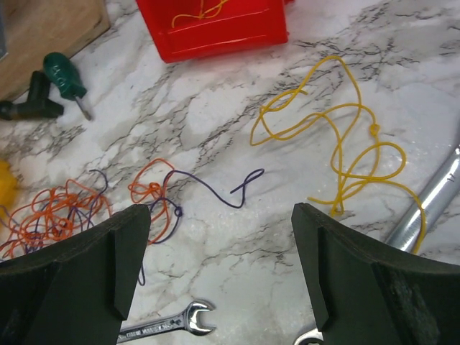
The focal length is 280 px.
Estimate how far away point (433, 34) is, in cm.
20.7
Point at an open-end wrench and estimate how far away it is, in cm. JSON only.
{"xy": [185, 320], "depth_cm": 25.1}
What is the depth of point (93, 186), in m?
0.320
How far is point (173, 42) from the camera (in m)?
0.252
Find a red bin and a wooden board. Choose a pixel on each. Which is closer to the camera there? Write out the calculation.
Red bin: pixel (246, 24), depth ≈ 22.4 cm
Wooden board: pixel (40, 26), depth ≈ 38.0 cm
Compare the depths: 22.4 < 38.0
Closer to the camera: red bin
